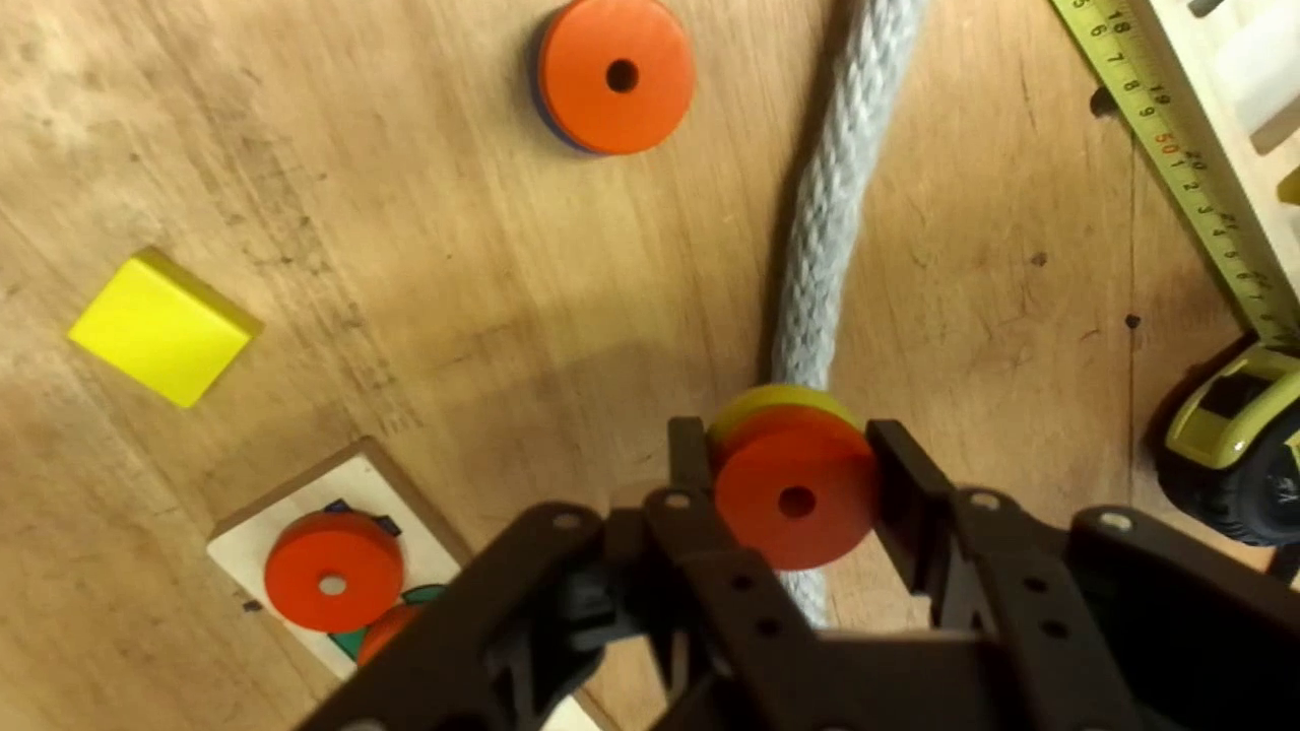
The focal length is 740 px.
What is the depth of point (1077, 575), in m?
0.117
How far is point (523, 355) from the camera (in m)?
0.218
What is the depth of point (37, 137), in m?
0.176
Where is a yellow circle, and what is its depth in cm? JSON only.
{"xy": [774, 394], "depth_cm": 16.0}
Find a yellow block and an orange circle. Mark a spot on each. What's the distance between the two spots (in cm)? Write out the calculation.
Yellow block: at (159, 323), depth ~ 18.7 cm
Orange circle: at (615, 47), depth ~ 17.2 cm
Offset across the image ~ 13.1 cm
Depth offset = 18.7 - 17.2 = 1.5 cm
Distance = sqrt(offset across the image**2 + depth offset**2) = sqrt(13.1**2 + 1.5**2) = 13.2 cm
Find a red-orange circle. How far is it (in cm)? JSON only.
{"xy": [792, 463], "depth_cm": 14.6}
